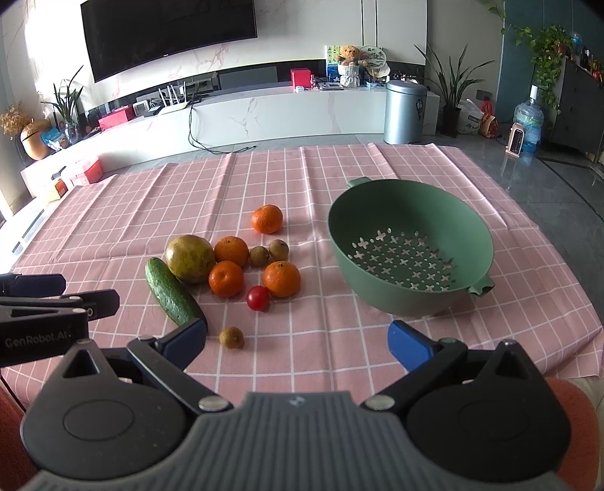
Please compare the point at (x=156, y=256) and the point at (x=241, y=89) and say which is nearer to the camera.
The point at (x=156, y=256).

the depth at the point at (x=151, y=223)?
About 45.3 cm.

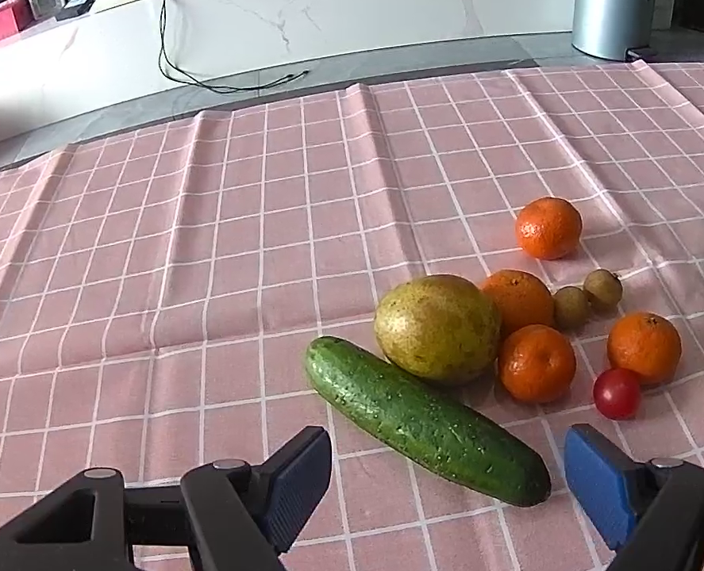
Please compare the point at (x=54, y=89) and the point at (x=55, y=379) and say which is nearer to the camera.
The point at (x=55, y=379).

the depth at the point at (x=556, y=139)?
About 50.2 cm.

